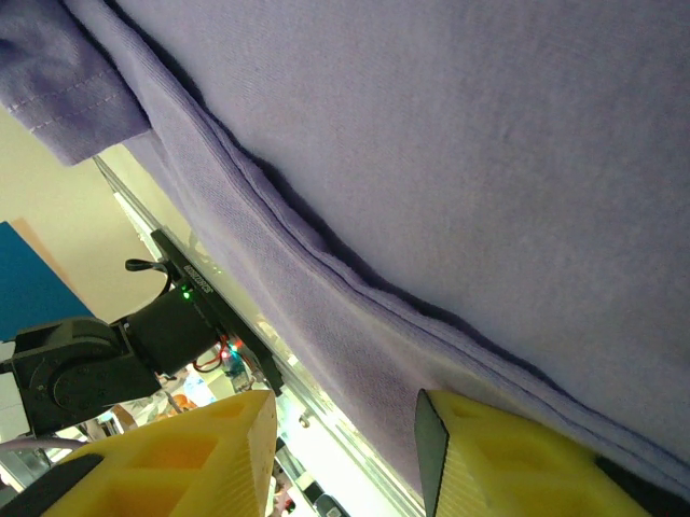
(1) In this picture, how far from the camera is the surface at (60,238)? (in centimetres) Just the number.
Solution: 56.4
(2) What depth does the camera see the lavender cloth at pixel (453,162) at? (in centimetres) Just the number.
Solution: 5.4
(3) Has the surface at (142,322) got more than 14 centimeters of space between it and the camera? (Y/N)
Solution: Y
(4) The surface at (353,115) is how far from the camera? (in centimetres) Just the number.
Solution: 6.6
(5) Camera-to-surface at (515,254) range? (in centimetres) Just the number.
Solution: 5.5
